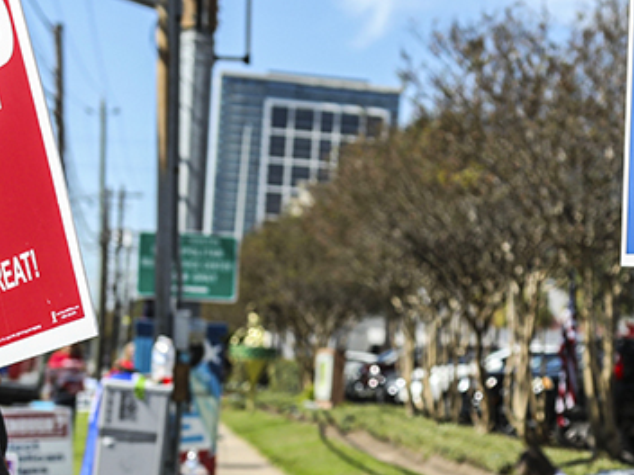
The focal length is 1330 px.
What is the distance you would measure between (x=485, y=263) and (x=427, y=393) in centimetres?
788

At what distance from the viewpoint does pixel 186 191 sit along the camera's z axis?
1267 cm

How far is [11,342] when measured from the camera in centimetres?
277

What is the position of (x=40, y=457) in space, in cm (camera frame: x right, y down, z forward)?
(-214, 173, 1074)

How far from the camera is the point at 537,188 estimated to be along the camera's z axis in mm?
18712

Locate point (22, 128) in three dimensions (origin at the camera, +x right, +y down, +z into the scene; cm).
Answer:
(-59, -22, 282)

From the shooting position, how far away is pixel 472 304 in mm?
30313

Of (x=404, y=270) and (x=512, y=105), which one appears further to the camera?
(x=404, y=270)

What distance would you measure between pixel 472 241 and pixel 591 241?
7757mm

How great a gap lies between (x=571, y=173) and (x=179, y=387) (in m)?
8.93

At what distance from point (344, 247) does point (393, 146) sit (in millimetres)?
9434

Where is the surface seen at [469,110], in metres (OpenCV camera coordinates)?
(2.29, -1.90, 19.89)

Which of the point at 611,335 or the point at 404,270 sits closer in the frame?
the point at 611,335

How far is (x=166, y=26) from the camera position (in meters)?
11.2

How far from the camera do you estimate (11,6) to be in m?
2.80

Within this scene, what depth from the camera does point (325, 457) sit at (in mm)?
24416

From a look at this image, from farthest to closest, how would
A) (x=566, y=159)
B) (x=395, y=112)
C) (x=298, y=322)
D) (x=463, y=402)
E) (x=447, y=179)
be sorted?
(x=298, y=322) > (x=395, y=112) > (x=463, y=402) > (x=447, y=179) > (x=566, y=159)

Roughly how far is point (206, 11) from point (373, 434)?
16941mm

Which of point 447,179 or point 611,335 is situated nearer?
point 611,335

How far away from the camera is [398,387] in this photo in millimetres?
45997

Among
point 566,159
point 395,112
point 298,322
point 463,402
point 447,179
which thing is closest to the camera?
point 566,159

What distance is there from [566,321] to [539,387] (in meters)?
3.83

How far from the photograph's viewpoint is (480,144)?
19.8 meters
